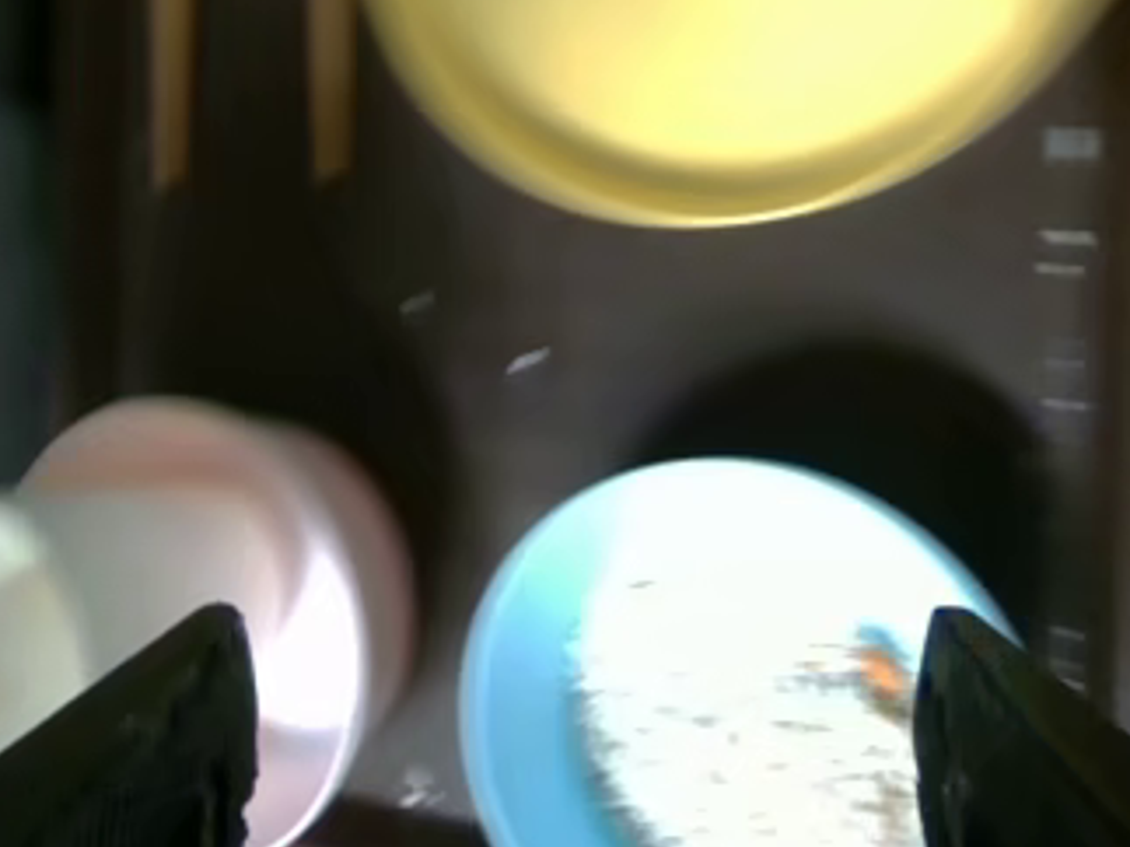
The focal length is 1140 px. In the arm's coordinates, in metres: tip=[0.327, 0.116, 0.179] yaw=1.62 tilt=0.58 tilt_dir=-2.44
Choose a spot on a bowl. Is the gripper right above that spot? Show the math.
Bowl: pixel (708, 519)
Spot straight below the gripper: (836, 480)
Error right in the image ≈ -0.038 m
Error up in the image ≈ -0.018 m
Image right, in the arm's axes = (cos(yaw), sin(yaw)) = (cos(1.62), sin(1.62)) = (-0.049, 0.999)
Image up, in the arm's axes = (-sin(yaw), cos(yaw)) = (-0.999, -0.049)
Move = error right × image right + error up × image up = -0.038 × (-0.049, 0.999) + (-0.018) × (-0.999, -0.049) = (0.020, -0.037) m
New position = tip + move = (0.327, 0.116) + (0.020, -0.037) = (0.347, 0.079) m
Distance to move = √(0.020² + (-0.037)²) = 0.042 m
Lined up (within 0.02 m)? 0.042 ≥ 0.02, so no
